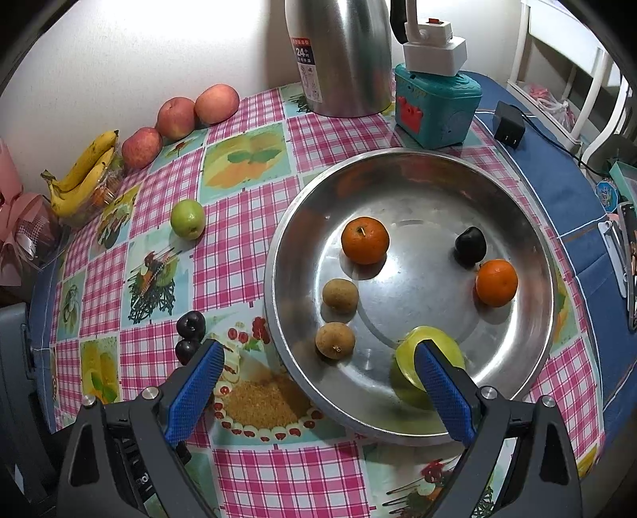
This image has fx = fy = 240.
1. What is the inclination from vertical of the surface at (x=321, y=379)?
28 degrees
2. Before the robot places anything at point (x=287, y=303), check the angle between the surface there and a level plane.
56 degrees
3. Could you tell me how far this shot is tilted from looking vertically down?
26 degrees
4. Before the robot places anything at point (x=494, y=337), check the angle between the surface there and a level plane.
7 degrees
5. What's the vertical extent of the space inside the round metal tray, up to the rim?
3.2 centimeters
